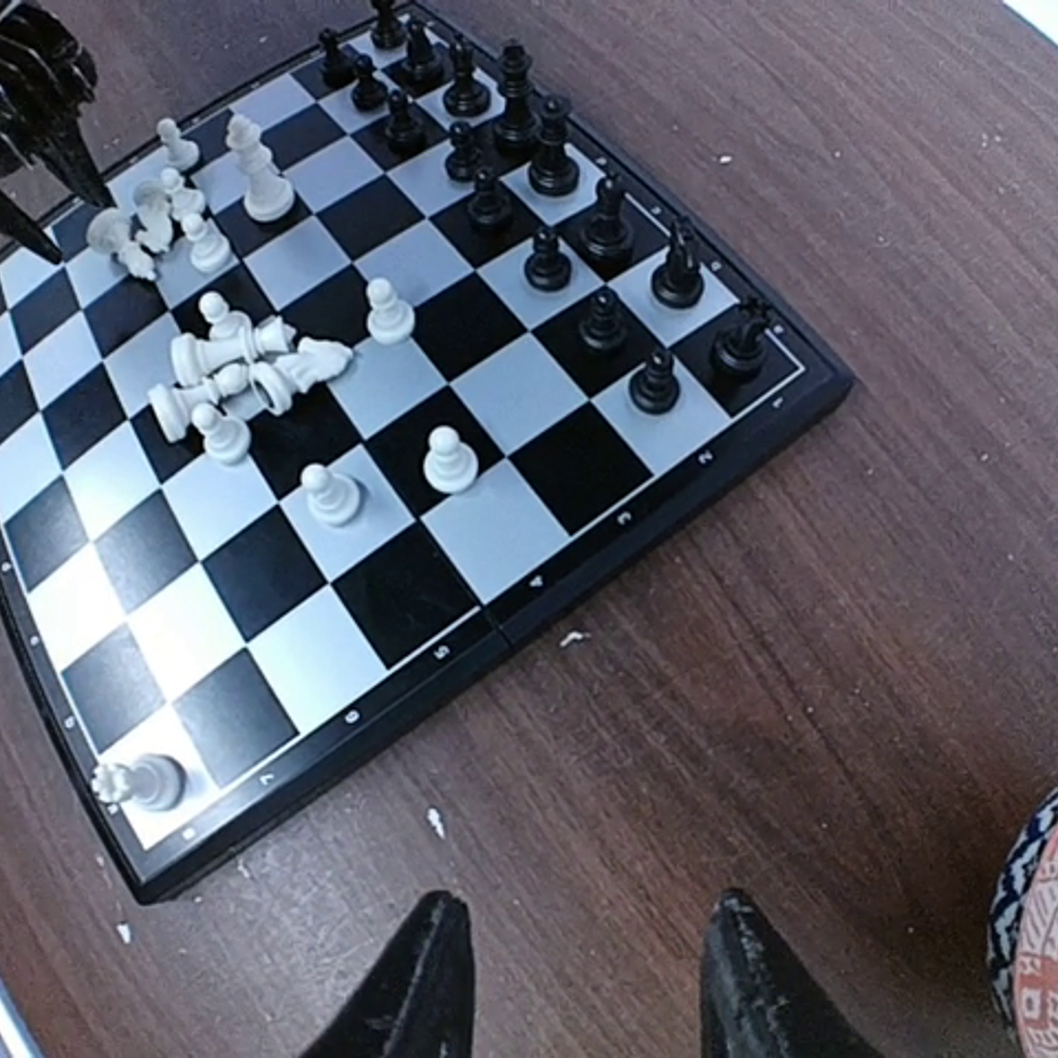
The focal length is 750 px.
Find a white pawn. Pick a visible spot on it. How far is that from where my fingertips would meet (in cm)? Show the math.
Where the fingertips would meet: pixel (585, 923), depth ≈ 9.2 cm
White pawn: pixel (452, 463), depth ≈ 21.5 cm
Ahead = object depth - fingertip depth = 21.5 - 9.2 = 12.3 cm
Right of the fingertips ≈ -3.6 cm
Down from the fingertips ≈ -7.2 cm
Distance = √(ahead² + right² + down²) = √(12.3² + (-3.6)² + (-7.2)²) = 14.7 cm
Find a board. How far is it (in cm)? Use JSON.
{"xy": [192, 622], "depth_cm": 20.6}
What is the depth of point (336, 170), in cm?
26.0
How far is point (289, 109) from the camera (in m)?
0.274
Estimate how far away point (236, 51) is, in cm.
31.3
